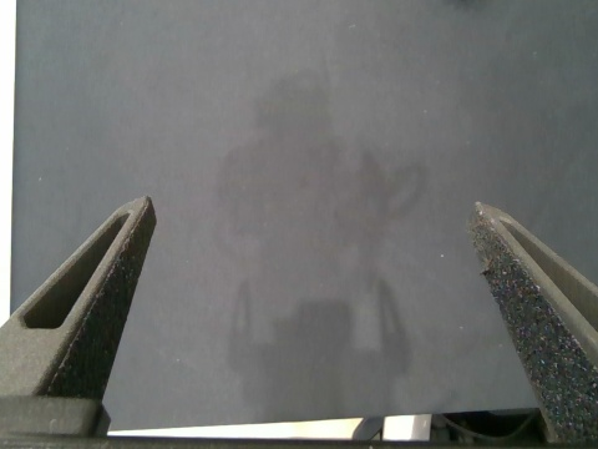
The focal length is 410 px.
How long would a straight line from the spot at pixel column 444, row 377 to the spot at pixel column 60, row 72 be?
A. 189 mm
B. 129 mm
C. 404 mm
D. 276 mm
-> C
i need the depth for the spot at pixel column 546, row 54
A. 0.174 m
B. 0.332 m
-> B
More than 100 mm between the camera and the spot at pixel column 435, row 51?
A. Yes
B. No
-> A
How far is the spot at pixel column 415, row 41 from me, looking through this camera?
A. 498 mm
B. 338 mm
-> B
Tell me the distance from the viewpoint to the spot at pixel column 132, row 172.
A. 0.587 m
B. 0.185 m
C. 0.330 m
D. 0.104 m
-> C
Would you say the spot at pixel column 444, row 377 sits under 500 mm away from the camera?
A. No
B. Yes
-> B
